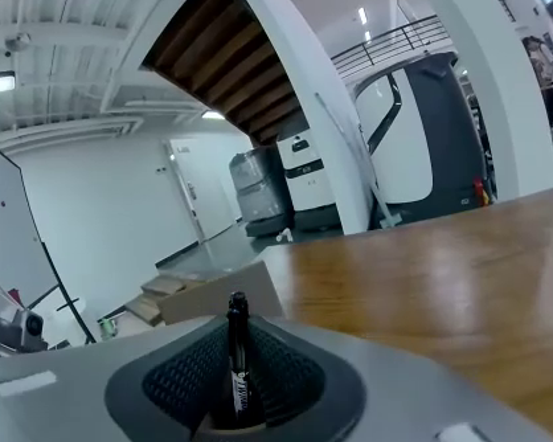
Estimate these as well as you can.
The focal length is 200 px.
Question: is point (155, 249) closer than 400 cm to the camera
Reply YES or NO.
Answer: YES

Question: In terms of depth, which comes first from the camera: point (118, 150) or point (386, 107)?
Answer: point (386, 107)

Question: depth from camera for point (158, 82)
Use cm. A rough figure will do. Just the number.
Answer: 188

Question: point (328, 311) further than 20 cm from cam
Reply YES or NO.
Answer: YES

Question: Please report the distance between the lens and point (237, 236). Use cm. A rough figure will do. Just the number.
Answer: 305

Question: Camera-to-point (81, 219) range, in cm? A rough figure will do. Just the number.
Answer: 185

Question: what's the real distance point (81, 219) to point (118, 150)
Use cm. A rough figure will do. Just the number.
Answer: 120

